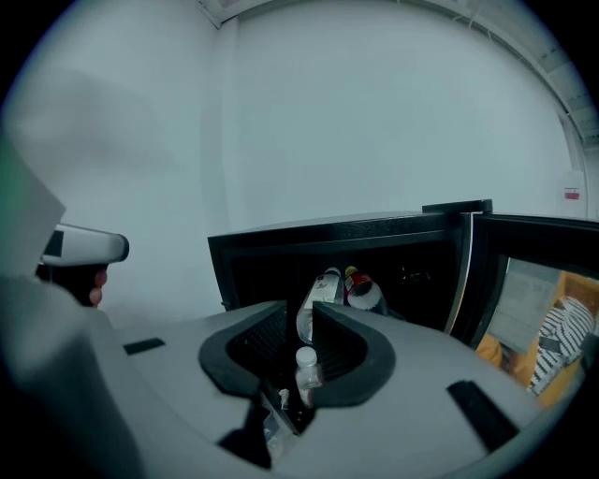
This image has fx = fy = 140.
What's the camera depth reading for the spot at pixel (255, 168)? 506 mm.
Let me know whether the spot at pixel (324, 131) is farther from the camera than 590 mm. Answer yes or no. No.
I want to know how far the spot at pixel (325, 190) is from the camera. Depth: 476 mm.
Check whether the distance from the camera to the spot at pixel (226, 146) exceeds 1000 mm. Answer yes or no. No.
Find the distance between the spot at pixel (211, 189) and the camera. Somewhere near 500 mm.
